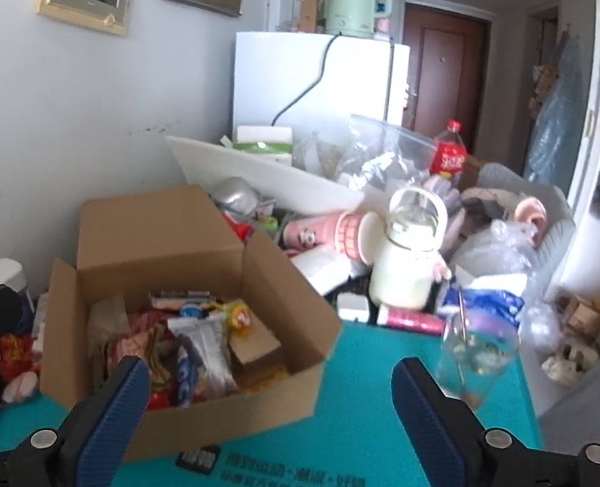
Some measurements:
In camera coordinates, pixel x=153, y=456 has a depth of 11.9 inches.
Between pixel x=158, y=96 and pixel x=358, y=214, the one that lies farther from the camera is pixel x=158, y=96.
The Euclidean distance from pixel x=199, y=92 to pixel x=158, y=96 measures 9.0 inches.
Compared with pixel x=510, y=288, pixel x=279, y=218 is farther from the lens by 9.9 inches.
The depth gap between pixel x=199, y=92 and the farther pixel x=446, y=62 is 92.0 inches.
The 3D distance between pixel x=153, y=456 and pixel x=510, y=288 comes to 20.7 inches.
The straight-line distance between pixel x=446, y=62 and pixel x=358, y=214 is 140.4 inches.
